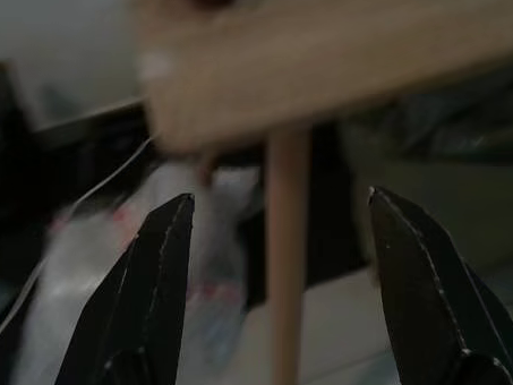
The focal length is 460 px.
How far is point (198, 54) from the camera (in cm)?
41.3
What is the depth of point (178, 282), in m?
0.09
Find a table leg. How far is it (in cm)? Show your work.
Location: (285, 263)
Edge pixels: (266, 272), (304, 273)
Apparent size = sqrt((304 - 266)^2 + (273 - 272)^2) = 38 px
Physical size ≈ 4.6 cm
Depth = focal length * physical size / apparent size = 460 * 4.6 / 38 = 55.7 cm
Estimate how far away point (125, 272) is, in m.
0.08
